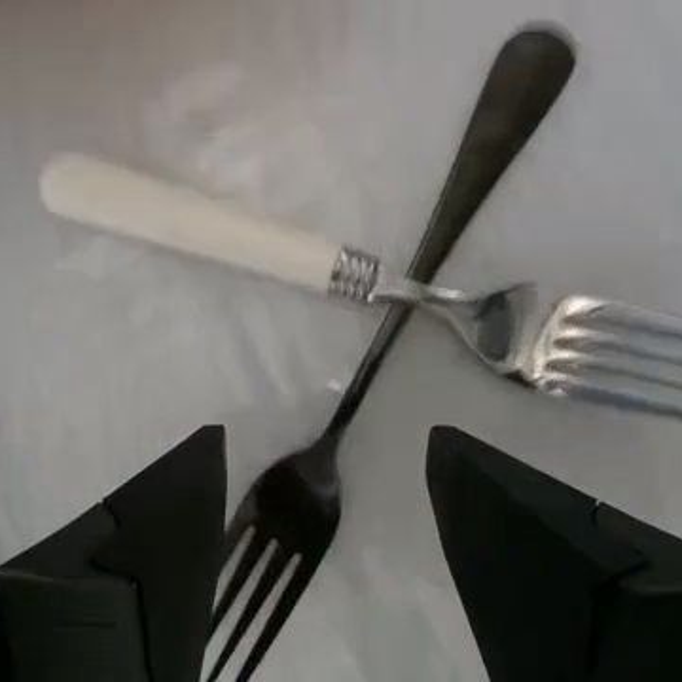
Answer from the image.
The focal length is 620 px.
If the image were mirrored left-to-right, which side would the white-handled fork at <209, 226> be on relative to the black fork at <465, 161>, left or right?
right

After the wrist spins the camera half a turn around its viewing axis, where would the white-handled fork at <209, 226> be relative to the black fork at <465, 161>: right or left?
right

